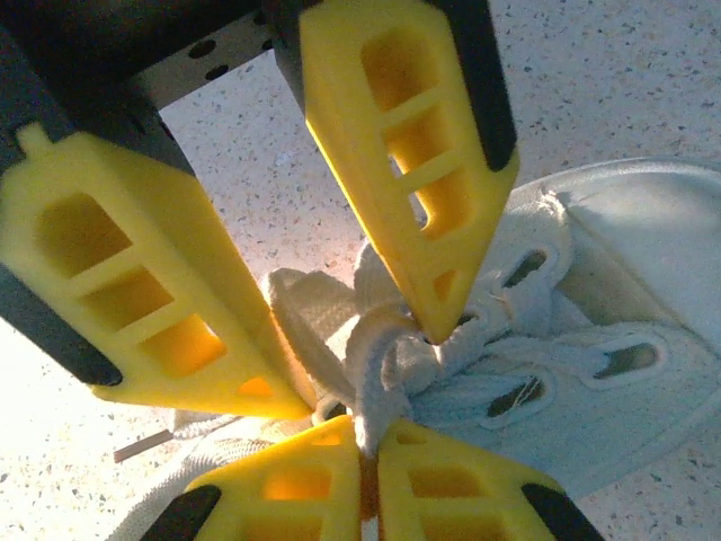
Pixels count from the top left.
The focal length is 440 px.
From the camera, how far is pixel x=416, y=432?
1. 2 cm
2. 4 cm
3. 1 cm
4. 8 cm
4
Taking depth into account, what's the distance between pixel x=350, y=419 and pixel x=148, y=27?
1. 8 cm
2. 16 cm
1
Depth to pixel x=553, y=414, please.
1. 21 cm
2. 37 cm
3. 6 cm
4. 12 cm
4
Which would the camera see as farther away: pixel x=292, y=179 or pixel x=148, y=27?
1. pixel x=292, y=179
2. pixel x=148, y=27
1
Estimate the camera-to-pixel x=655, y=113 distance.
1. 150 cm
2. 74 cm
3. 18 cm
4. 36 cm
3
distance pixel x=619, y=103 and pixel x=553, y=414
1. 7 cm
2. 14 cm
2
